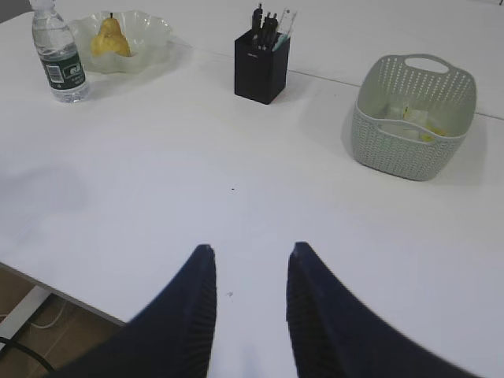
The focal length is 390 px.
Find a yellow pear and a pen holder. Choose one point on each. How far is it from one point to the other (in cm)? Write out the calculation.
Yellow pear: pixel (111, 39), depth ≈ 73.9 cm
Pen holder: pixel (260, 68), depth ≈ 65.3 cm
Gap across the image ≈ 29.1 cm
Depth gap = 73.9 − 65.3 = 8.6 cm
Distance = √(gap across the image² + depth gap²) = √(29.1² + 8.6²) = 30.3 cm
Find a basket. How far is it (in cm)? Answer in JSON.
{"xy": [402, 146], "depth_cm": 51.4}
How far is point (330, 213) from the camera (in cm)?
50.8
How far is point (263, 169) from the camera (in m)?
0.567
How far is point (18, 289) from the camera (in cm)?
136.5
